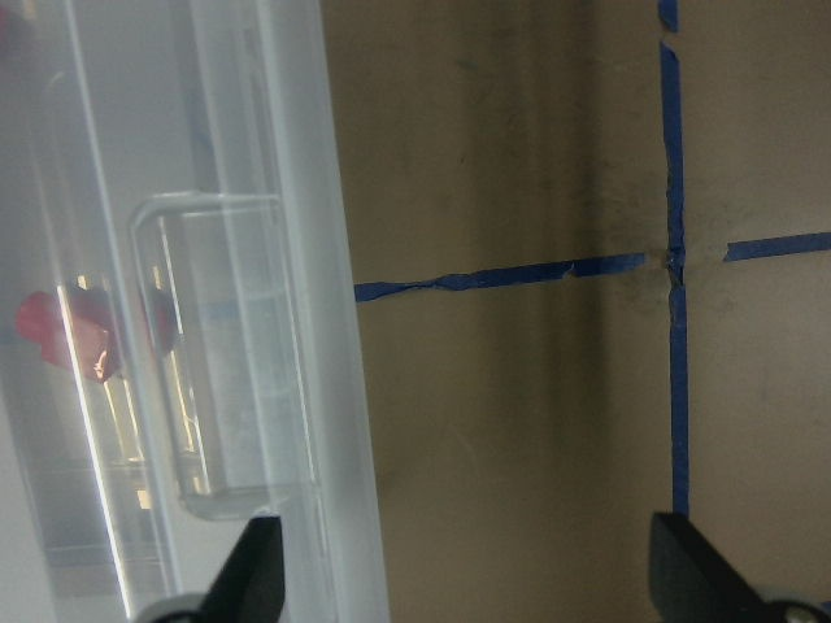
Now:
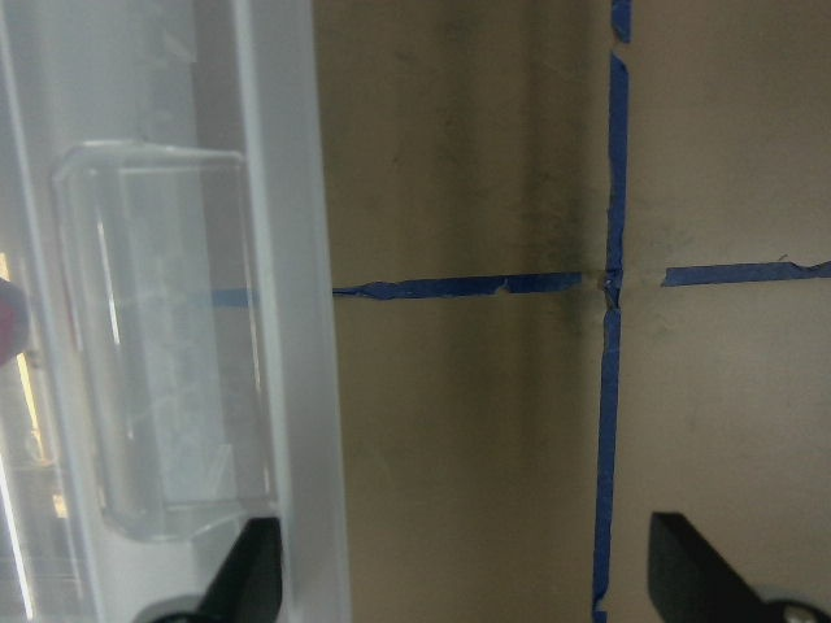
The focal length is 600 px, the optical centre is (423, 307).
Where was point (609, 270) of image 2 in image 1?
[671, 249]
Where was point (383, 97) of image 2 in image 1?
[448, 104]
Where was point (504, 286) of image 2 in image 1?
[571, 270]
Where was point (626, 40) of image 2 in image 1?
[674, 30]
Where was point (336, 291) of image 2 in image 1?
[414, 285]
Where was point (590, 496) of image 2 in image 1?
[665, 468]
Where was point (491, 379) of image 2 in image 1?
[563, 360]
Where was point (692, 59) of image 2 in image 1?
[740, 41]
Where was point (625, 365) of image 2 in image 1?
[692, 339]
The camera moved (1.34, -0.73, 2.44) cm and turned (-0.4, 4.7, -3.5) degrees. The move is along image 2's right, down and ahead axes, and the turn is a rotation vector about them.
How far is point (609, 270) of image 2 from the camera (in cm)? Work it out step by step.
Same point in image 1: (671, 249)
Lens distortion: small
Without the rotation = (671, 249) rotated by (0.4, -4.7, 3.5) degrees = (618, 260)
Disparity in y = 260 - 270 = -10 px
Pixels from centre = 260 - 307 = -47 px
Depth = (focal length × move down - pixels from centre × move ahead) / disparity = (600 × (-0.73) - (-47) × 2.44) / (-10) = (-438 - (-114.68)) / (-10) = -323.32 / (-10) = 32.3 cm
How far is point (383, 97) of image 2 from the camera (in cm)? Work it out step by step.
Same point in image 1: (448, 104)
Lens distortion: small
Without the rotation = (448, 104) rotated by (0.4, -4.7, 3.5) degrees = (411, 100)
Disparity in x = 411 - 383 = 28 px
Pixels from centre = 411 - 423 = -12 px
Depth = (focal length × move right - pixels from centre × move ahead) / disparity = (600 × 1.34 - (-12) × 2.44) / 28 = (804 - (-29.28)) / 28 = 833.28 / 28 = 29.8 cm
